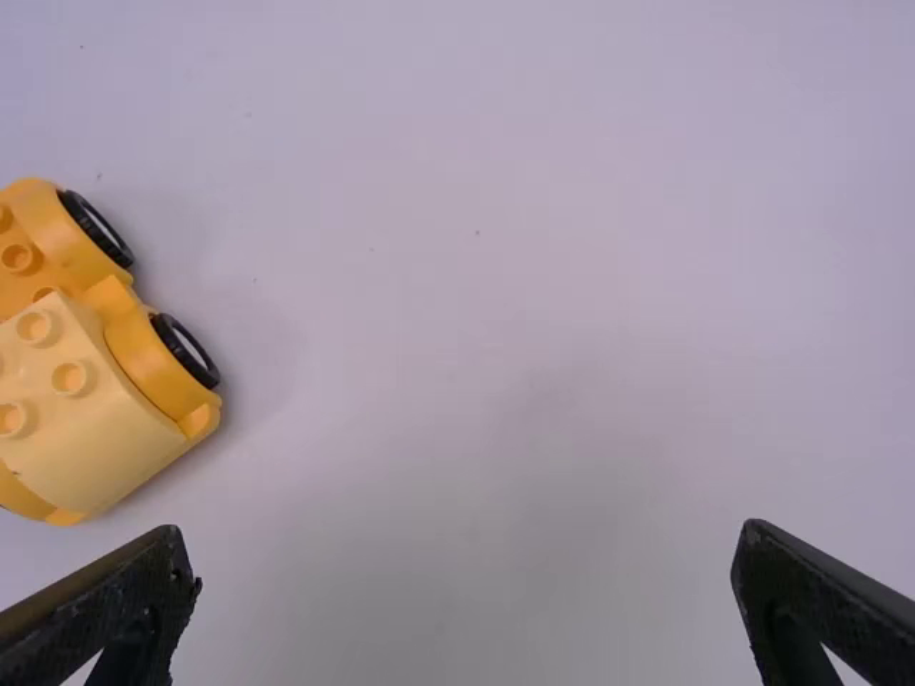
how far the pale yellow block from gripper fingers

10.5 cm

